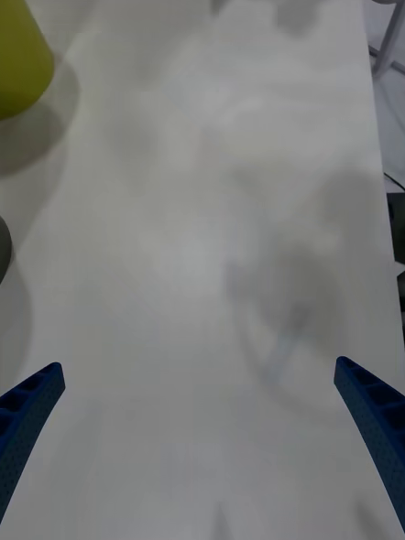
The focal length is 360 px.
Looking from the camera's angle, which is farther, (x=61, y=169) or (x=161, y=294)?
(x=61, y=169)

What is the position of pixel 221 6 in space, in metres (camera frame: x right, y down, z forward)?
(0.026, -0.372, 0.502)

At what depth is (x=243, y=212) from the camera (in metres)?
0.398

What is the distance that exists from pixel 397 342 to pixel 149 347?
0.238 meters

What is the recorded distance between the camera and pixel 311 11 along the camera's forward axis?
47.4cm

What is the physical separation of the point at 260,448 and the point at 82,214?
31.8cm

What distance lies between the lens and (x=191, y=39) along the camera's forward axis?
19.34 inches

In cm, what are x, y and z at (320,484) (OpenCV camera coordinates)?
(10.1, 18.5, 30.8)

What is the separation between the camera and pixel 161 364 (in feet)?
1.182

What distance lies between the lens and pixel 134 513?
1.059 ft

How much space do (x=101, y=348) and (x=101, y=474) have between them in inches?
4.65

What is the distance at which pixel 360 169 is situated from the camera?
0.393 meters

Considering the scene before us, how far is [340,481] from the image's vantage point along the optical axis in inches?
12.04

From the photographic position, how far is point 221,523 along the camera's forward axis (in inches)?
12.21

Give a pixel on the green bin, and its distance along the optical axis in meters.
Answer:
[7, 47], 0.428 meters

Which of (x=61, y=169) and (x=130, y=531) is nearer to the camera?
(x=130, y=531)

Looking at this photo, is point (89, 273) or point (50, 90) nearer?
point (89, 273)

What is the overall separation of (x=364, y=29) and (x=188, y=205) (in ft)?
1.064
